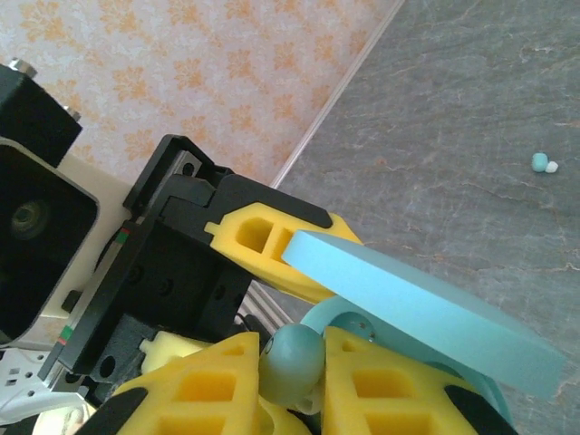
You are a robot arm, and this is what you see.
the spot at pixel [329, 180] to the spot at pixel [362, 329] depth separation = 19.3 inches
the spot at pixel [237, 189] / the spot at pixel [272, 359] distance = 2.2 inches
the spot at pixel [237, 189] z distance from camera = 4.6 inches
